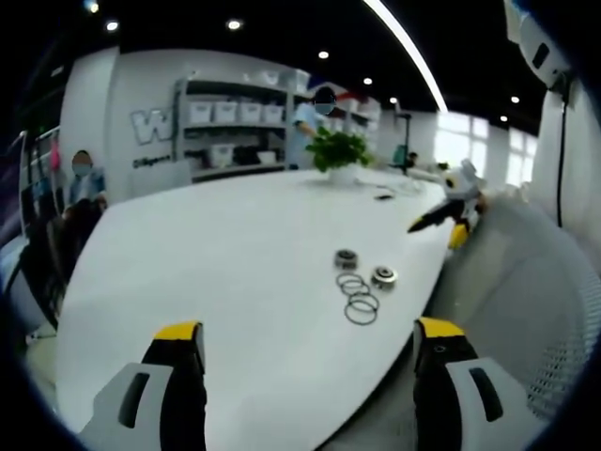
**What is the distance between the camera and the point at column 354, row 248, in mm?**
Around 399 mm.

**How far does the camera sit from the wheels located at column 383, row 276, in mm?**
Looks like 282 mm.

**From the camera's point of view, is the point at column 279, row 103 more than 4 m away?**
no

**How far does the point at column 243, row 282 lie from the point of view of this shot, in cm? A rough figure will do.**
The point at column 243, row 282 sits about 29 cm away.

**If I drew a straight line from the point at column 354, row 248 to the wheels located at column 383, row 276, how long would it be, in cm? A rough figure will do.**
Looks like 12 cm.

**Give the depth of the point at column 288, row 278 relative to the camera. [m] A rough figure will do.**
The camera is 0.30 m from the point at column 288, row 278.

